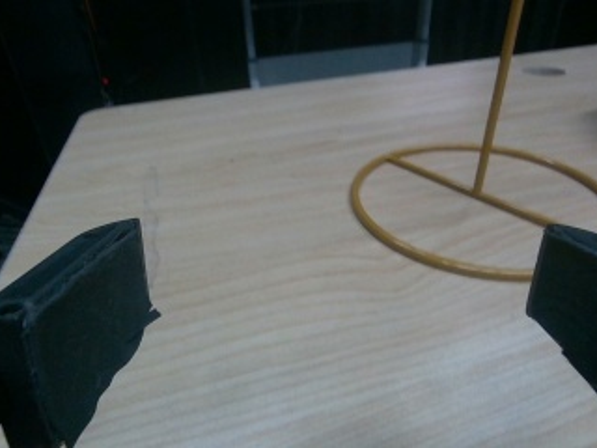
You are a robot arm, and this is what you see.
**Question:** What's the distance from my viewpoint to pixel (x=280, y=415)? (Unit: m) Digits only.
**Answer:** 0.144

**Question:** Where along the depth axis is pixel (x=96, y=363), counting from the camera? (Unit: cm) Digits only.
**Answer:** 7.1

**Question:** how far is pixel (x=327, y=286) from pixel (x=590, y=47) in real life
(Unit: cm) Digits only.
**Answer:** 64.7

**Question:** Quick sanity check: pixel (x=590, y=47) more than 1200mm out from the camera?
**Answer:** Nope.

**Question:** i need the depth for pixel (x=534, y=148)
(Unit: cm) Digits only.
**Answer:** 31.7

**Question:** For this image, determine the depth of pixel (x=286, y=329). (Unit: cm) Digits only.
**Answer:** 17.8

